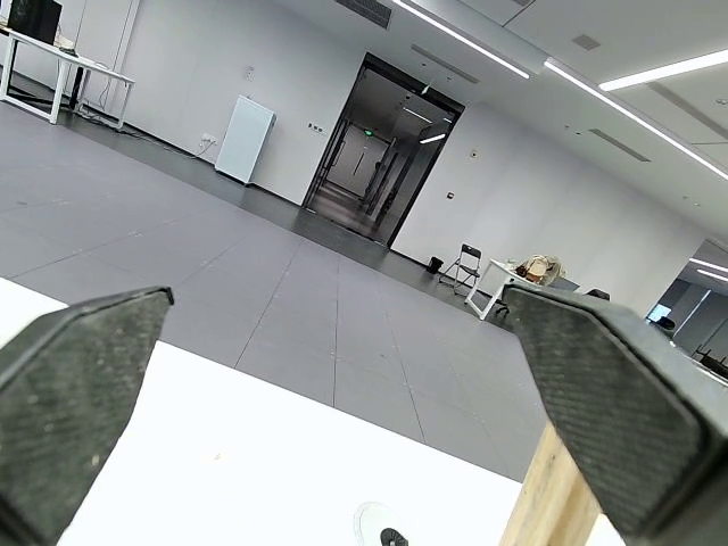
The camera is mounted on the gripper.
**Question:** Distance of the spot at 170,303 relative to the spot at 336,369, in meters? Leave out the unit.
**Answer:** 1.966

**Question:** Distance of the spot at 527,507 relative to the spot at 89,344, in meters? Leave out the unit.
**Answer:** 0.212

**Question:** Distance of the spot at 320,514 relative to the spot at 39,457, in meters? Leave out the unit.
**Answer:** 0.304

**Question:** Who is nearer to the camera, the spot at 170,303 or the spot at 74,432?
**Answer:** spot at 74,432

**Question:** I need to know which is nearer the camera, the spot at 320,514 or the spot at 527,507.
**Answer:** spot at 527,507

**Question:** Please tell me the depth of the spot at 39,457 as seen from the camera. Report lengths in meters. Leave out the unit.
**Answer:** 0.053

